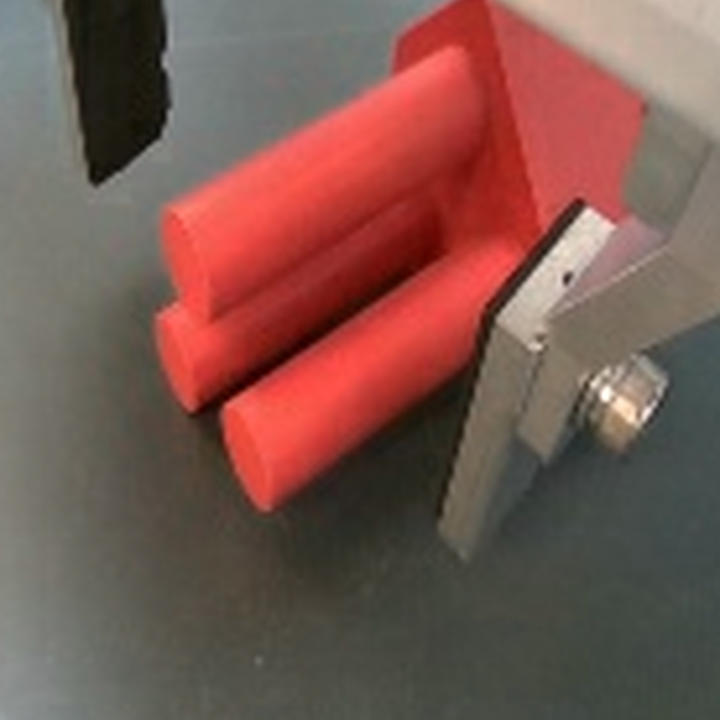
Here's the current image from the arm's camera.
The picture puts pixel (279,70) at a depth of 22.2 cm.
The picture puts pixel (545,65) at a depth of 15.3 cm.
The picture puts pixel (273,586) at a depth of 14.3 cm.
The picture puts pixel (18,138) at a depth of 19.2 cm.
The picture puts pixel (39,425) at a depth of 15.2 cm.
